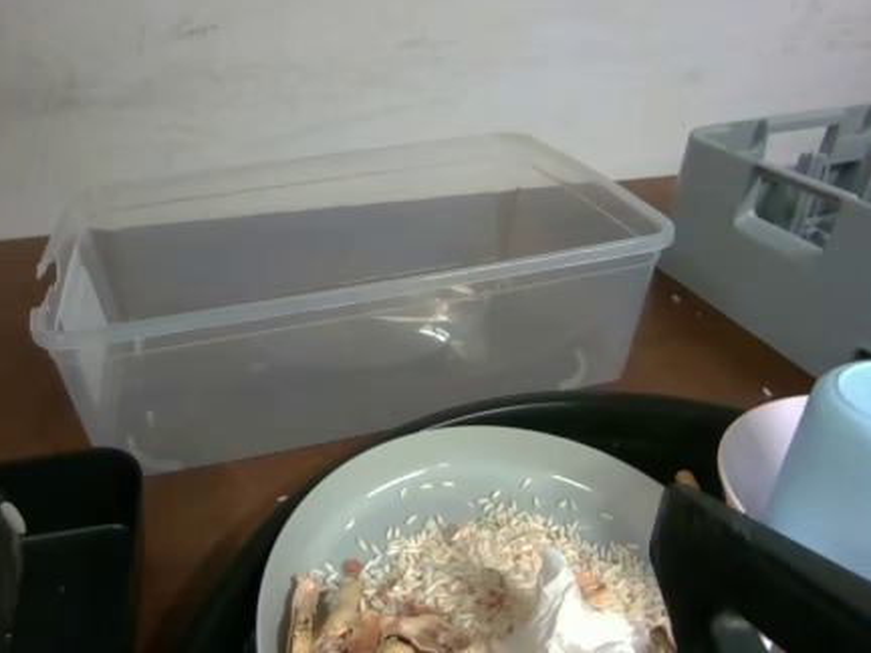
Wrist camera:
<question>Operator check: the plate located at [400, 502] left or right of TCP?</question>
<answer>Right</answer>
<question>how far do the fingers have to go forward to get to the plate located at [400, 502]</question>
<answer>0.154 m</answer>
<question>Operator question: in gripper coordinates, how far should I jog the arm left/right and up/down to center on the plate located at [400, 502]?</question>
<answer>0.027 m right, 0.145 m down</answer>
